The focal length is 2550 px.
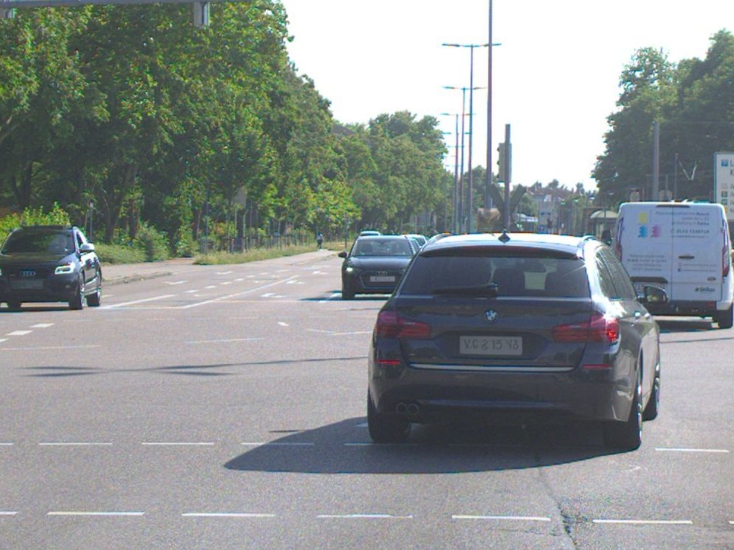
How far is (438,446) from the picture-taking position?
1716 centimetres

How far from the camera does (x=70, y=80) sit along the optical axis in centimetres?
7350

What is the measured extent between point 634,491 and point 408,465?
1.79 meters

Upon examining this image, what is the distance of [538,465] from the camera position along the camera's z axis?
16.1 meters

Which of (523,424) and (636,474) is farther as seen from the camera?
(523,424)

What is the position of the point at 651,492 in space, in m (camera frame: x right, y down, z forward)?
(1.64, 1.24, 14.65)

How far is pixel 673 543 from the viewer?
40.1ft

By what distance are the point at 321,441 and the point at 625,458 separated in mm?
2147

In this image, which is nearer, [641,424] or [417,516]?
[417,516]

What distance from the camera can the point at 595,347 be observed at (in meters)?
16.2

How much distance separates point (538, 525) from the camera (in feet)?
42.3

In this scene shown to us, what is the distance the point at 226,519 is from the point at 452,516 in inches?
46.5

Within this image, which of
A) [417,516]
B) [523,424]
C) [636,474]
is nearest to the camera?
[417,516]

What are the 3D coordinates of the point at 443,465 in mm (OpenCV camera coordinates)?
(474, 1184, 15892)

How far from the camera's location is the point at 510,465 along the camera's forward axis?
627 inches

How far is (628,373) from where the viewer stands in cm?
1629

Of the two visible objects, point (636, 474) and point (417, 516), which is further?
point (636, 474)

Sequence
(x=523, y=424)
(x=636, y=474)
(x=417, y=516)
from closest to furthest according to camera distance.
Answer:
(x=417, y=516)
(x=636, y=474)
(x=523, y=424)

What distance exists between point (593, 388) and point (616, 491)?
5.13ft

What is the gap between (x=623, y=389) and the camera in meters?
16.1

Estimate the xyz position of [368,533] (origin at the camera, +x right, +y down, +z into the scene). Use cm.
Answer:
(0, 126, 1247)

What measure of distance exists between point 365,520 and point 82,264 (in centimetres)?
3660

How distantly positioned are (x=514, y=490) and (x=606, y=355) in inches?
72.1
